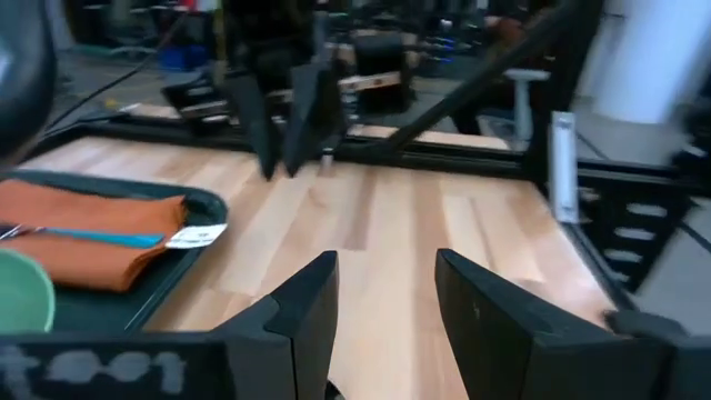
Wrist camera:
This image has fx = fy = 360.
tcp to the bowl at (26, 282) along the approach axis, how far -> 12.3 centimetres.
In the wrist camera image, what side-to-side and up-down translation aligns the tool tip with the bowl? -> Left by 24.8 centimetres; down by 8.5 centimetres.
